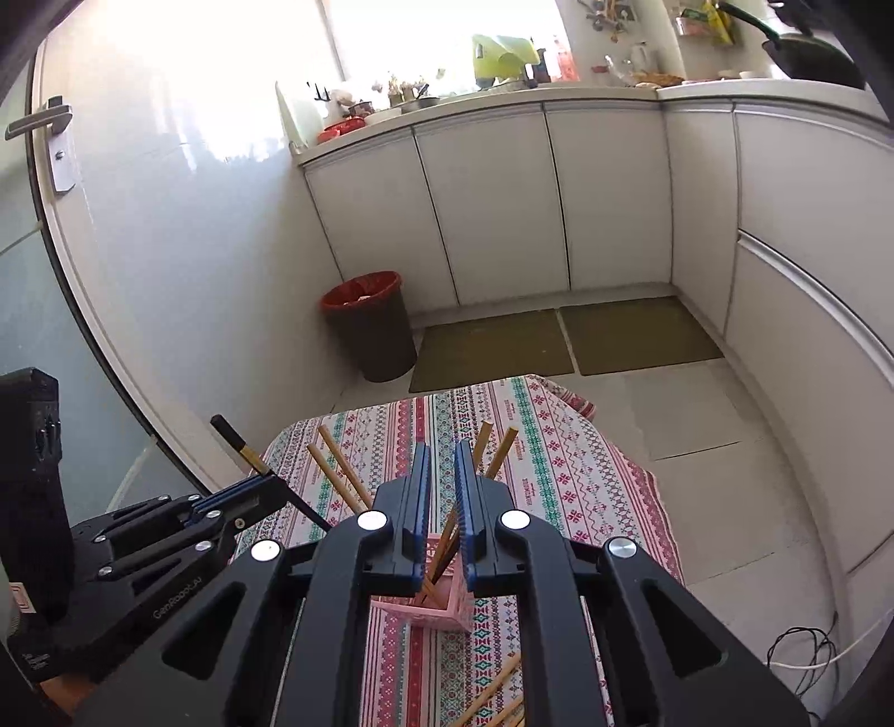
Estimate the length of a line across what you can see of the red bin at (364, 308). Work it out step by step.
Real span ≈ 22.5 cm
Opposite edges: (339, 338), (408, 318)
Span in pixels = sqrt((408 - 339)^2 + (338 - 318)^2) = 72 px
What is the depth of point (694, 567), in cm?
41.3
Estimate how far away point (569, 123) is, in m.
0.774
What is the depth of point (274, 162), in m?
0.802
